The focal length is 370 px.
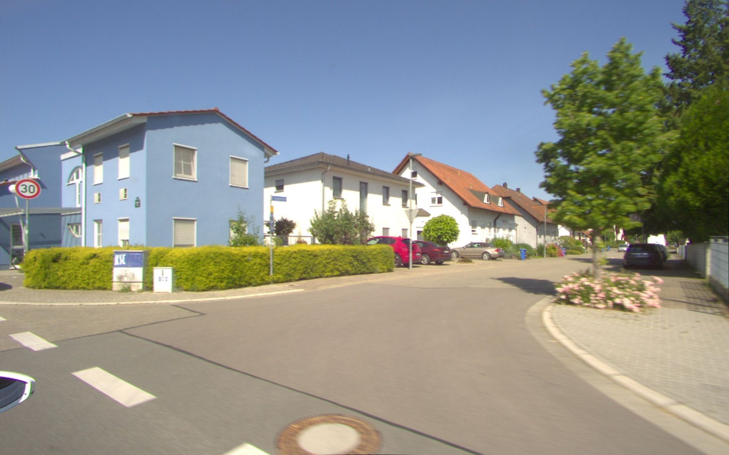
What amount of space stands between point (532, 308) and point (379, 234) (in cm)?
1784

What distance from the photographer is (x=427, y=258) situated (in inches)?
876

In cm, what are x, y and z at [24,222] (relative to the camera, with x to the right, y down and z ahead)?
(-1714, -58, 1877)

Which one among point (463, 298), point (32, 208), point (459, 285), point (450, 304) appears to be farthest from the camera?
point (32, 208)

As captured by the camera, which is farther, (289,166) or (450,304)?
(289,166)

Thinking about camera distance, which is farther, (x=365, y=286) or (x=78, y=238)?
(x=78, y=238)

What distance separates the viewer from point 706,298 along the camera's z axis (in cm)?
959

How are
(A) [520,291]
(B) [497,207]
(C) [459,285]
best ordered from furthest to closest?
1. (B) [497,207]
2. (C) [459,285]
3. (A) [520,291]

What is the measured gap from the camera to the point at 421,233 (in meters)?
30.6

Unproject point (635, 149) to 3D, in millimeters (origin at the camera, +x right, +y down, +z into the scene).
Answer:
(5807, -1754, 8005)

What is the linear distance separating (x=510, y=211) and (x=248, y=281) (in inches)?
1590

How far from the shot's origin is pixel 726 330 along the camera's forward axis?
613 centimetres

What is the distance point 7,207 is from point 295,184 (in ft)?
46.8

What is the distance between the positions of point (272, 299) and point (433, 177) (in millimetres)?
30152

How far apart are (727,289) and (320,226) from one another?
45.0 feet

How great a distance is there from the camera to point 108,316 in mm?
7392

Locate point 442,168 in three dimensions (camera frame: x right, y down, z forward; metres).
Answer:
(9.12, -7.35, 43.54)

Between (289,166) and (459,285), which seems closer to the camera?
(459,285)

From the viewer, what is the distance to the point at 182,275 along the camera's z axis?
1028 cm

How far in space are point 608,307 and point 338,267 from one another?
8647 mm

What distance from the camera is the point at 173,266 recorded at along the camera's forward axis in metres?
10.3

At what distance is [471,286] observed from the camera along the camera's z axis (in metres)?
12.2

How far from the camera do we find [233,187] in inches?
654
